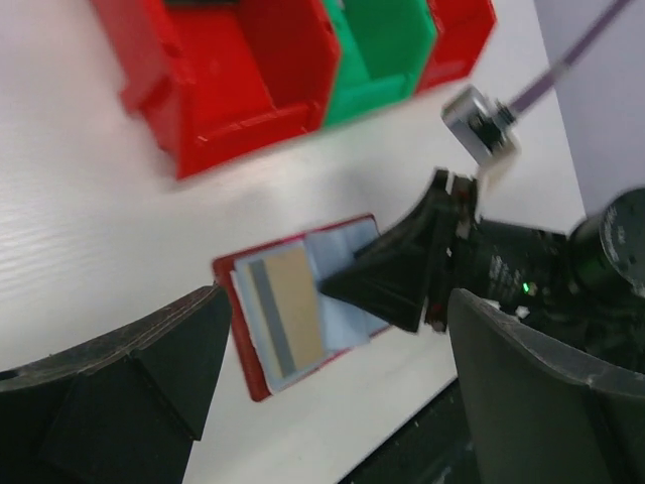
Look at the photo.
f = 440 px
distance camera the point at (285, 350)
32.1 centimetres
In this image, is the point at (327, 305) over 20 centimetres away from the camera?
yes
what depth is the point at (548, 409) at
7.0 centimetres
